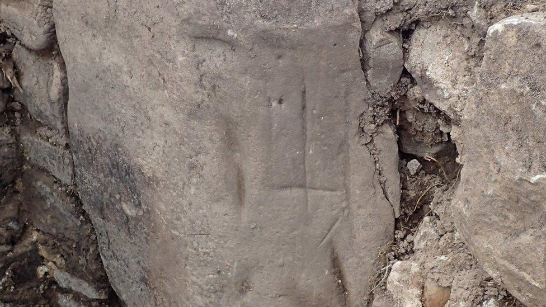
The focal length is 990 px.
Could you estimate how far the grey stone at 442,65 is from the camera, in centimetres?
127.0 centimetres
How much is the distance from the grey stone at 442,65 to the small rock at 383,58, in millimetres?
80 millimetres
